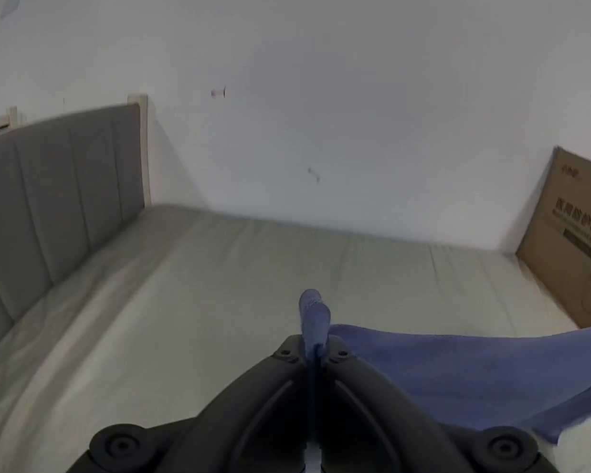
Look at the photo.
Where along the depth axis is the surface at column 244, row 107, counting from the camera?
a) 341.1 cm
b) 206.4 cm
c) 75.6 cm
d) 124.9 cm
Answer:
c)
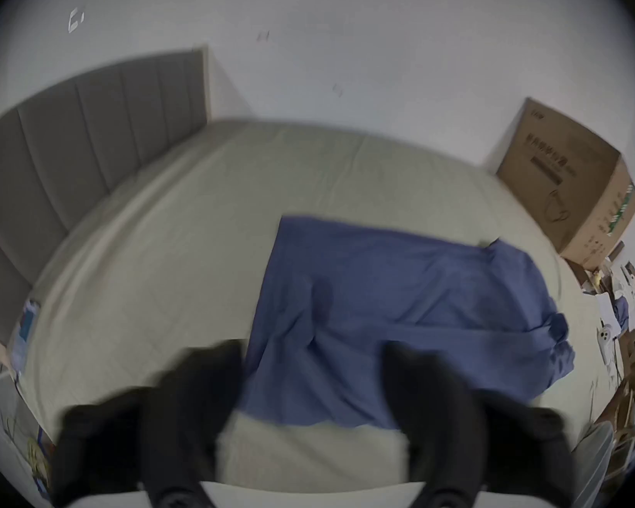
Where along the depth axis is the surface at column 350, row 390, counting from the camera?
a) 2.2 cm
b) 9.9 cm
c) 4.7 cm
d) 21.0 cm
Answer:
d)
